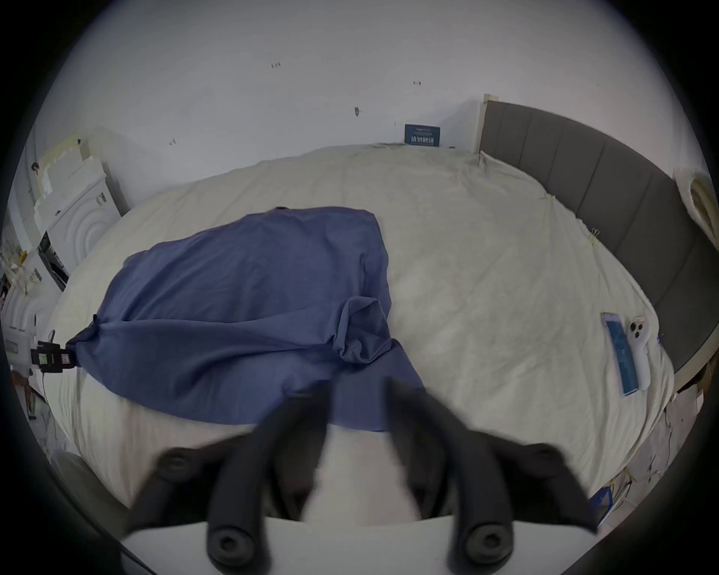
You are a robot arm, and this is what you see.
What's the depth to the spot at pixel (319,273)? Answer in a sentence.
The spot at pixel (319,273) sits about 26.9 centimetres away.
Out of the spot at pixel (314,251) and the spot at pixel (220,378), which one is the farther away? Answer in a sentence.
The spot at pixel (314,251) sits farther back.
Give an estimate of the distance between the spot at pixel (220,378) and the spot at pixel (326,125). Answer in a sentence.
It's about 102.1 centimetres.
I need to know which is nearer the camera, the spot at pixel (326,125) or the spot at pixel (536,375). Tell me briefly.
The spot at pixel (536,375), by the look of it.
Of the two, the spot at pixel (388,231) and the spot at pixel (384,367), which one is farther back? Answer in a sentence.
The spot at pixel (388,231), it's more distant.
